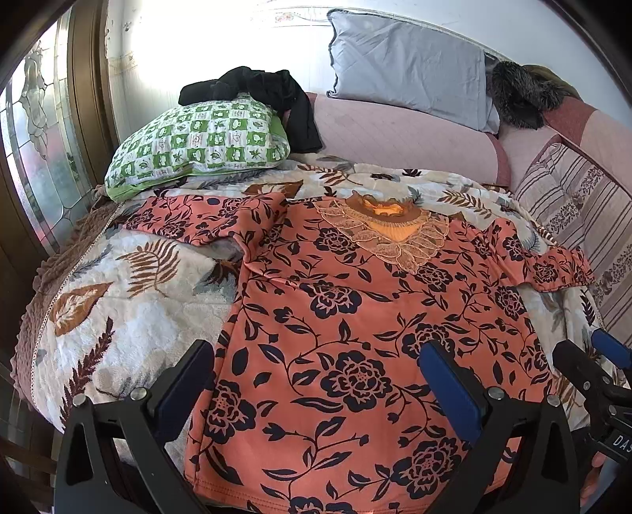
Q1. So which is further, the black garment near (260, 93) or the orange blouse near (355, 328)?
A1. The black garment.

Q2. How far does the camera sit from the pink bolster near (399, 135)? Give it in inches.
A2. About 23.2 inches.

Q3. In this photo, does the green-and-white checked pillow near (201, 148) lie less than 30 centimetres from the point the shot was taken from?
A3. No.

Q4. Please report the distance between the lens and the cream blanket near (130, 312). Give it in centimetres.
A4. About 27.1 centimetres.

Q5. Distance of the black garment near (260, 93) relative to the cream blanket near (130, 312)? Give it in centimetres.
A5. About 63.6 centimetres.

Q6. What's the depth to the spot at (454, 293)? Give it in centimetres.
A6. About 32.8 centimetres.

